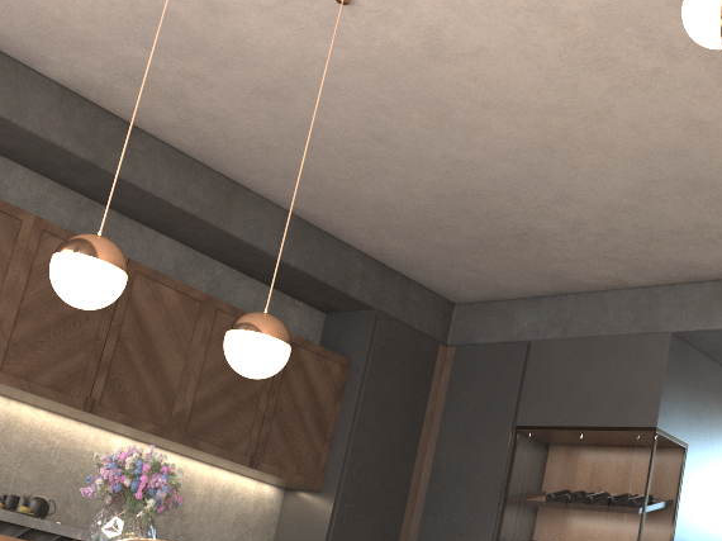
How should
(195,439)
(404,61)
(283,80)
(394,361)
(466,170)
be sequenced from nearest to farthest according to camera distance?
(404,61), (283,80), (466,170), (195,439), (394,361)

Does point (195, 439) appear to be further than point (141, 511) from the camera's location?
Yes

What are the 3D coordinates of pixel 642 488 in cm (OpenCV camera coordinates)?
(156, 120, 606)

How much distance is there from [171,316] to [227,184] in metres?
0.81

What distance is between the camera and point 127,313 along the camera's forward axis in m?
6.04

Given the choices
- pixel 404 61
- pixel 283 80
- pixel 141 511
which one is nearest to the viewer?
pixel 141 511

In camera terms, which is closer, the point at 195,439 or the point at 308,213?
the point at 195,439

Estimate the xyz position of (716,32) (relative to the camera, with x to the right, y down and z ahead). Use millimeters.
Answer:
(868, -578, 2786)

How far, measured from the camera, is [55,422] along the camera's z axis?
605cm

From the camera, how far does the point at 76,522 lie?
6073 millimetres

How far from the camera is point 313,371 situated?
690 centimetres

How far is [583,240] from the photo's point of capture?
6137 millimetres

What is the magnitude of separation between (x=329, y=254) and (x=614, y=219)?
1863 millimetres

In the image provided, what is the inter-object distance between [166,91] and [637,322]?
9.73 feet

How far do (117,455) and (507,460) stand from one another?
372 centimetres

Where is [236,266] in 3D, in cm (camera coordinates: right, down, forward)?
(-77, -2, 693)

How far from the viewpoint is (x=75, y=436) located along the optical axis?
20.1 ft

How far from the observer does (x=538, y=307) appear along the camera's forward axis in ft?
23.3

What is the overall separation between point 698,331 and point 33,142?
3.69 m

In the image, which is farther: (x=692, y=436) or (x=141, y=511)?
(x=692, y=436)

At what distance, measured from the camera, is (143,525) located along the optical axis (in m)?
3.47

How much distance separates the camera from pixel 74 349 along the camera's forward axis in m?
5.80

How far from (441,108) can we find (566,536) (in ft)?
8.74
